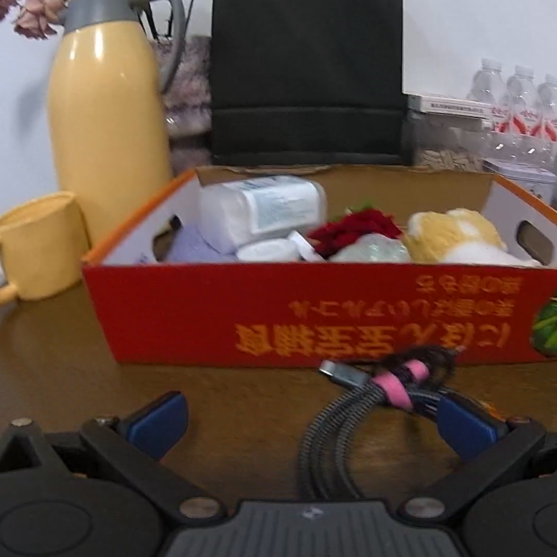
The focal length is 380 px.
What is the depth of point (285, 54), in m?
0.416
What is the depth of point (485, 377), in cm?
20.9
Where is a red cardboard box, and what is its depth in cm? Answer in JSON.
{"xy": [262, 310], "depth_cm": 19.3}
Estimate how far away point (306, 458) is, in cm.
16.2
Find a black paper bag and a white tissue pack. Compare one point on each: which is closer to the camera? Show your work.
Black paper bag: pixel (308, 68), depth ≈ 42.5 cm
White tissue pack: pixel (262, 207), depth ≈ 25.3 cm
Compare the depths: 25.3 < 42.5
Closer to the camera: white tissue pack
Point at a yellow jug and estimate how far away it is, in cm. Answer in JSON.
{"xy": [107, 114], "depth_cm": 30.6}
